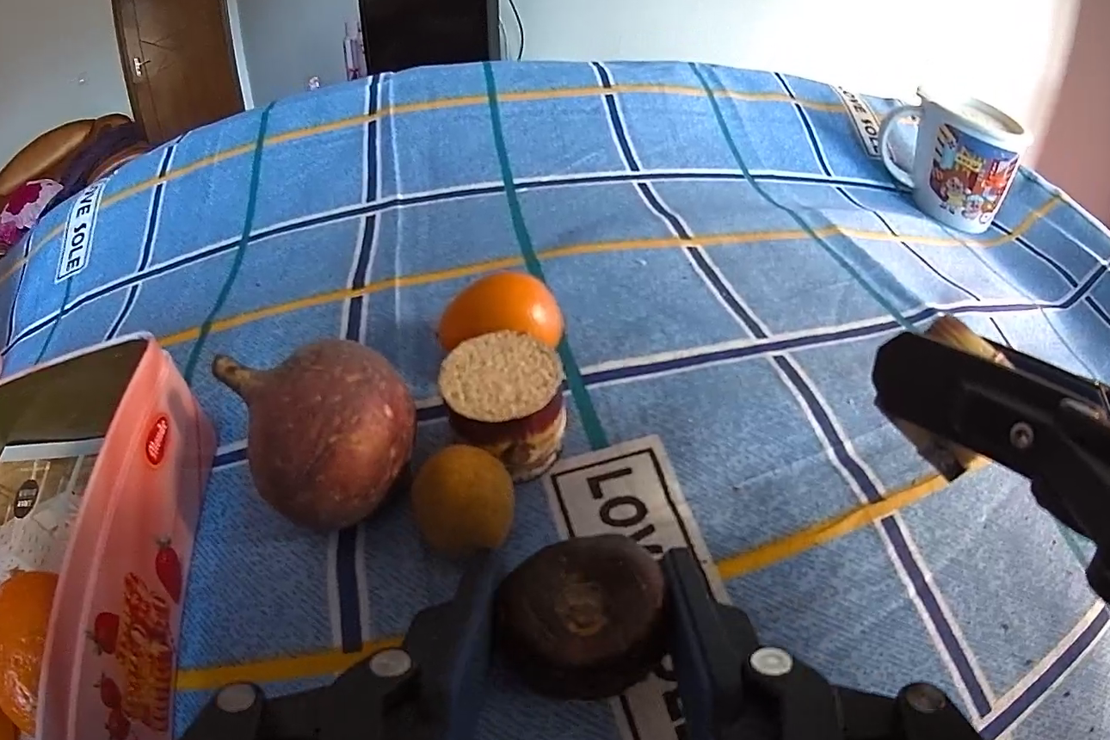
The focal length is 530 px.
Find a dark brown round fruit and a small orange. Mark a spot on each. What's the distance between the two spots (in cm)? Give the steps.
Dark brown round fruit: pixel (583, 608), depth ≈ 9.8 cm
Small orange: pixel (502, 301), depth ≈ 16.1 cm
Gap in the image plane ≈ 7.9 cm
Depth gap = 16.1 - 9.8 = 6.3 cm
Distance = sqrt(gap in the image plane^2 + depth gap^2) = sqrt(7.9^2 + 6.3^2) = 10.1 cm
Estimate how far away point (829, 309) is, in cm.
21.1
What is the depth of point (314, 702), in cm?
7.0
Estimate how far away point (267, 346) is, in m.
0.19
